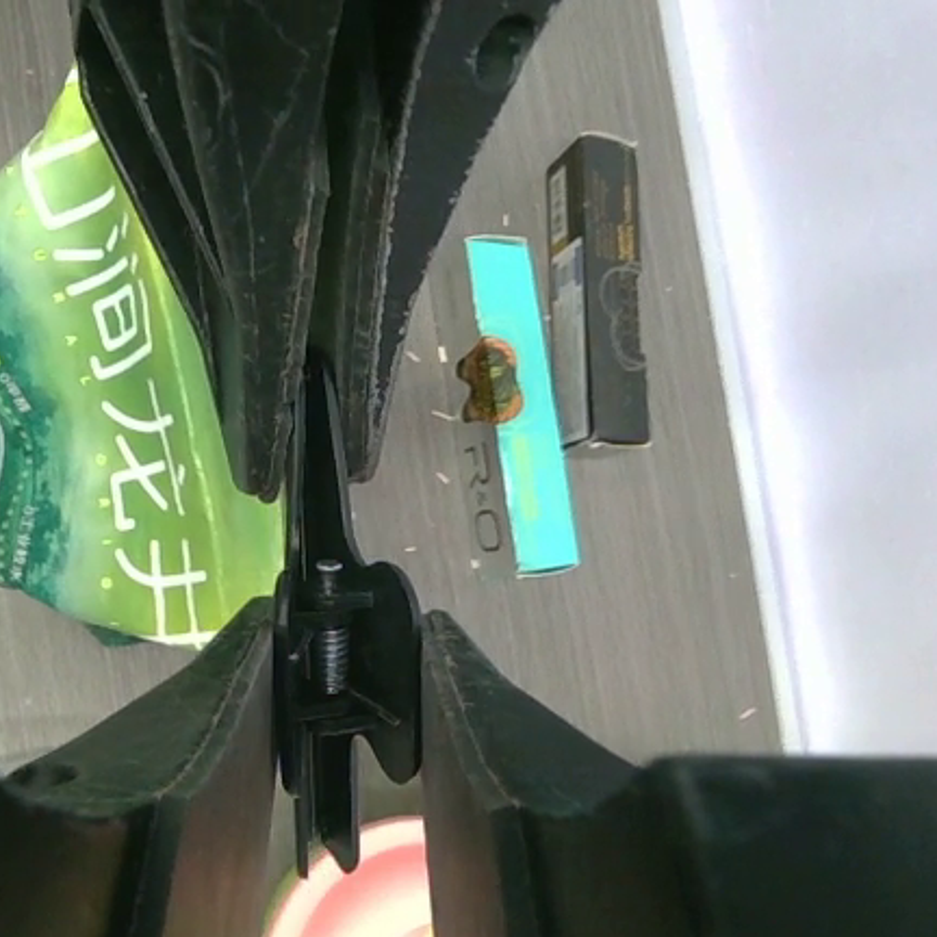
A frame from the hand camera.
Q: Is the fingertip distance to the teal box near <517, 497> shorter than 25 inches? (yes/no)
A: yes
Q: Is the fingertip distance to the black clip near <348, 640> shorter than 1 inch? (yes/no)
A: yes
